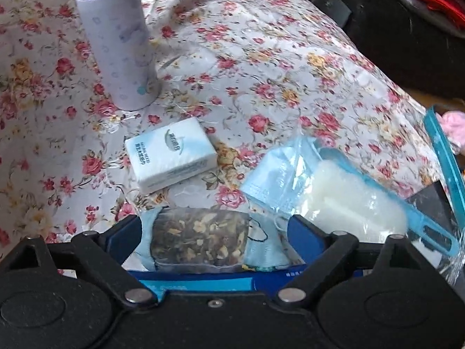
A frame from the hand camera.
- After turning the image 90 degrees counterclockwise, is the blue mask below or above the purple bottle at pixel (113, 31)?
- Above
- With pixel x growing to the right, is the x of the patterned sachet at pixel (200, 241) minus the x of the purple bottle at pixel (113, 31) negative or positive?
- Positive
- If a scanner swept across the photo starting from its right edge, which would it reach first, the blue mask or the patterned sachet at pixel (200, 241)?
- The blue mask
